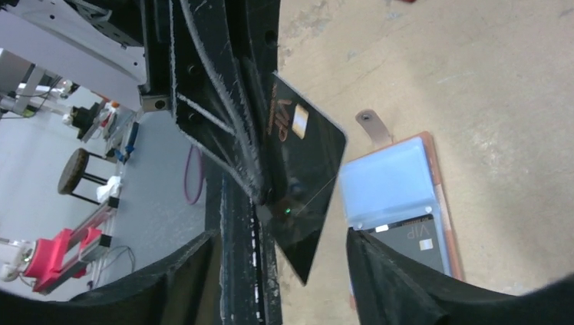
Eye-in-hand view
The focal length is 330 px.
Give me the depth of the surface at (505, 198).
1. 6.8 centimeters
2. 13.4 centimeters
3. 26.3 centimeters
3.
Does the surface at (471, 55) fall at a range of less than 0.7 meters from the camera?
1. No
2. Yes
2.
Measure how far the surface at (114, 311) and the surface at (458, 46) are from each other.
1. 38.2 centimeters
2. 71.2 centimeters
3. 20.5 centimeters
1.
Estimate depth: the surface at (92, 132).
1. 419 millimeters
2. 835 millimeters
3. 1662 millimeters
3.
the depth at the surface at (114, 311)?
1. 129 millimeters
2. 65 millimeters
2.
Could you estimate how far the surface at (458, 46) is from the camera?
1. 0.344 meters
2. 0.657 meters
1.
